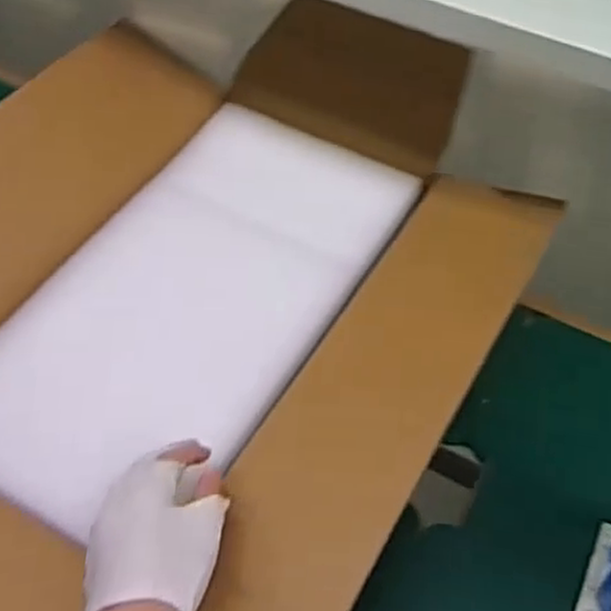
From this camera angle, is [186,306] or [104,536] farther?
[186,306]

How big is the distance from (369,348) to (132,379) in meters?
0.27

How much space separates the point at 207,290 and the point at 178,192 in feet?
0.37

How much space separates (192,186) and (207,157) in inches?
1.63

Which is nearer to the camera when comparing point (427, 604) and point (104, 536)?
point (104, 536)

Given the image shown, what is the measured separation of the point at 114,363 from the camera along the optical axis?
791 millimetres

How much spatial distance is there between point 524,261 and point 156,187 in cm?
41.3

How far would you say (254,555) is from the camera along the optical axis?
0.60m

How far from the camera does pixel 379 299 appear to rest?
0.64m

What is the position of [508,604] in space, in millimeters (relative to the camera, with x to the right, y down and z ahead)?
(215, 307, 801)

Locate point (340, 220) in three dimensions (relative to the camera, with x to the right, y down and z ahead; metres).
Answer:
(0.040, -0.095, 0.821)

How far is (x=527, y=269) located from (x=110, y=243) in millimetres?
422

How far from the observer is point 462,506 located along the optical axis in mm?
806

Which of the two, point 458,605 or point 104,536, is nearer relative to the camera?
point 104,536

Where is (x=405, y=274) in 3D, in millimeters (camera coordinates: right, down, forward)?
(86, -28, 633)

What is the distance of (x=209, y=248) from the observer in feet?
2.70

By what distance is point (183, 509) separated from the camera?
0.55 metres

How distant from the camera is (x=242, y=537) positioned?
60.4 centimetres

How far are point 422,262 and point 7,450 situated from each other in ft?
1.35

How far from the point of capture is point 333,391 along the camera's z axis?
640 millimetres

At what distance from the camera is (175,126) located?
36.10 inches
